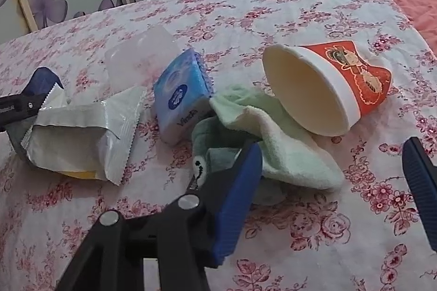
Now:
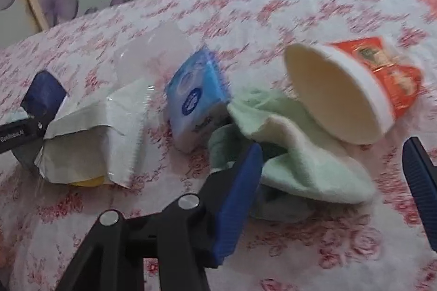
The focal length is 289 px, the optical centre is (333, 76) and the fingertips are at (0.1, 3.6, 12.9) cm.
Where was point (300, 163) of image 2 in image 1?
[273, 149]
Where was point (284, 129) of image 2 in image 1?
[260, 119]
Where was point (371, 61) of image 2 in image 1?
[341, 61]
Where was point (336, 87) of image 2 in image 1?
[308, 85]
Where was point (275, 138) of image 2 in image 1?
[252, 128]
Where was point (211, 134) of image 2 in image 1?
[195, 126]
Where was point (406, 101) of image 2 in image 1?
[374, 98]
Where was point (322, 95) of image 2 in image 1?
[296, 92]
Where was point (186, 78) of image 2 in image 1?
[173, 76]
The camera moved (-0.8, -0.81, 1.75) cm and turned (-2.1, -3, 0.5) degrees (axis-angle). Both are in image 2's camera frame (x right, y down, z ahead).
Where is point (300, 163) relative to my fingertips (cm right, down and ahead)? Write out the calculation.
Match in image 1: (273, 149)
Lens distortion: small
Without the rotation = (273, 149) rotated by (2.1, 3, -0.5) degrees = (290, 138)
Parallax in y = 138 - 163 = -25 px
Pixels from centre = 138 - 76 = 62 px
Depth = (focal length · move down - pixels from centre · move ahead) / parallax = (289 · (-0.81) - 62 · 1.75) / (-25) = (-234.09 - 108.5) / (-25) = -342.59 / (-25) = 13.7 cm
Right of the camera ≈ -1.6 cm
Down from the camera ≈ 4.3 cm
From the fingertips = (right, down, depth) - fingertips = (-1.6, 4.3, 13.7) - (0.1, 3.6, 12.9) = (-1.7, 0.7, 0.8) cm
Is that point where the fingertips would close? maybe
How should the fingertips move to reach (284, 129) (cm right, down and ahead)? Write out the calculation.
Match in image 1: (260, 119)
Lens distortion: small
Without the rotation = (260, 119) rotated by (2.1, 3, -0.5) degrees = (277, 108)
Parallax in y = 108 - 129 = -21 px
Pixels from centre = 108 - 76 = 32 px
Depth = (focal length · move down - pixels from centre · move ahead) / parallax = (289 · (-0.81) - 32 · 1.75) / (-21) = (-234.09 - 56) / (-21) = -290.09 / (-21) = 13.8 cm
Right of the camera = (x - centre x) · depth / focal length = (284 - 333) · 13.8 / 289 = -2.3 cm
Down from the camera = (y - centre y) · depth / focal length = (129 - 76) · 13.8 / 289 = 2.5 cm
From the fingertips = (right, down, depth) - fingertips = (-2.3, 2.5, 13.8) - (0.1, 3.6, 12.9) = (-2.4, -1.1, 0.9) cm
Is that point where the fingertips would close? maybe
